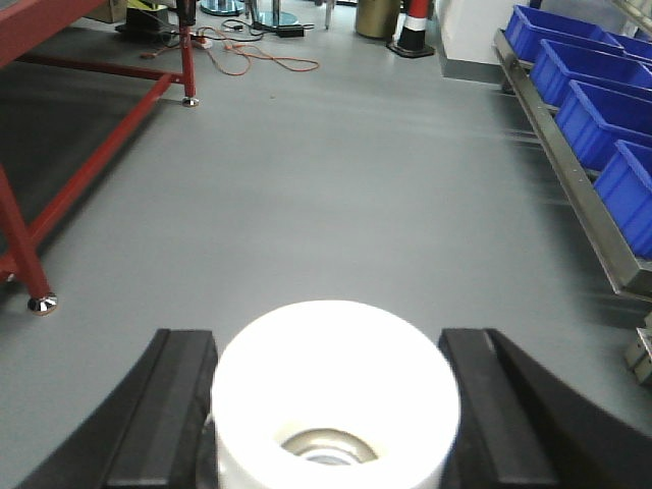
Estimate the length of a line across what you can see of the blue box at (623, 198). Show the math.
True size ≈ 28.4 cm
Endpoints: (623, 141), (623, 234)
Size in pixels = 234 − 141 = 93 px
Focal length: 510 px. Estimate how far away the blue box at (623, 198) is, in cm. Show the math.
Distance from the camera = focal length × true size ÷ size in pixels = 510 × 28.4 ÷ 93 = 155.7 cm
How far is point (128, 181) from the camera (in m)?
1.985
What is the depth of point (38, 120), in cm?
224.9
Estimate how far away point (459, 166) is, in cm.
228.7
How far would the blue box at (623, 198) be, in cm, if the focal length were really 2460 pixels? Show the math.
Distance from the camera = focal length × true size ÷ size in pixels = 2460 × 28.4 ÷ 93 = 751.2 cm
